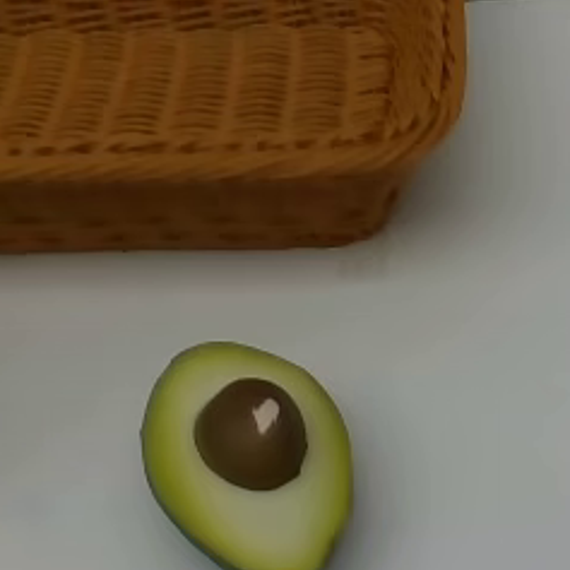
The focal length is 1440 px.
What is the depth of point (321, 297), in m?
0.551
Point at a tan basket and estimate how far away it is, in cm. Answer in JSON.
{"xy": [174, 63], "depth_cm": 66.1}
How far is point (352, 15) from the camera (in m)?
0.670
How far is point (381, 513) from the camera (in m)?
0.477
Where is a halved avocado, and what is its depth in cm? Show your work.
Pixel: (248, 448)
Edges: (145, 411), (349, 513)
Span in the image = √((349 − 145)² + (513 − 411)²) = 228 px
Real span ≈ 7.3 cm
Depth = focal length × real span / span in the image = 1440 × 7.3 / 228 = 46.1 cm
